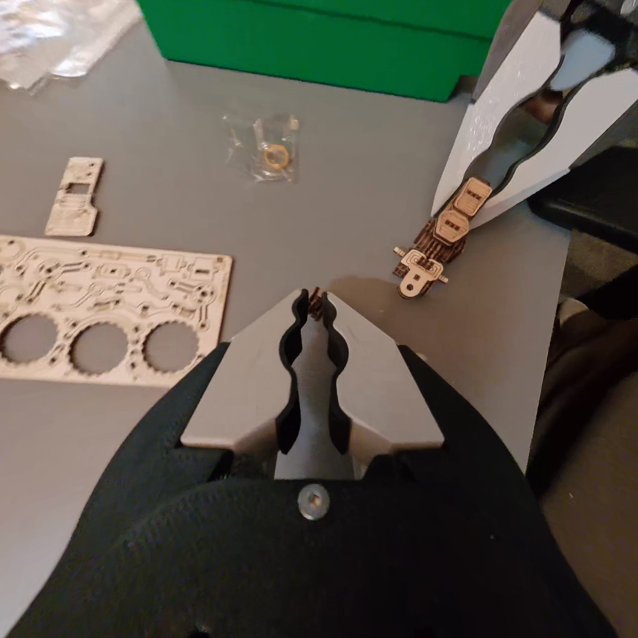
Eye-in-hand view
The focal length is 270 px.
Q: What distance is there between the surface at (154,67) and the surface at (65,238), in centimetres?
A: 17.9
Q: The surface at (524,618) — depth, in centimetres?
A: 3.8
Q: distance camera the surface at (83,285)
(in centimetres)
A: 17.3
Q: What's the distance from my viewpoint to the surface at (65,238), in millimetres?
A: 184
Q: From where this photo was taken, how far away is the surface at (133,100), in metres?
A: 0.225
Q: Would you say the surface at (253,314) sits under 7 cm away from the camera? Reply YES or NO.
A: NO
